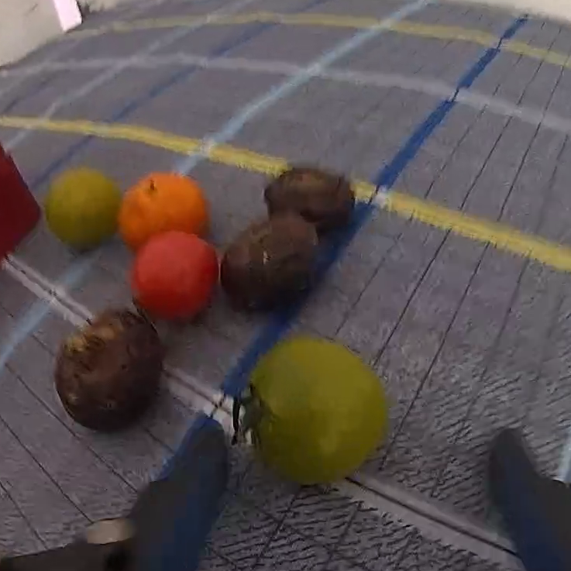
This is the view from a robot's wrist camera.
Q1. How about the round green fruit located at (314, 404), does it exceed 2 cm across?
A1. yep

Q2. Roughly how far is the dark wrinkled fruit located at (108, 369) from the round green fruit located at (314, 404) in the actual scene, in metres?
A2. 0.067

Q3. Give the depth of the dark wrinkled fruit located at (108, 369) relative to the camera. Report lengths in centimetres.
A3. 12.6

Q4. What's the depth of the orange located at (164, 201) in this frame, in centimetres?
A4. 16.6

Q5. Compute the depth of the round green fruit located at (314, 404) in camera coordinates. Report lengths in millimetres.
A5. 105

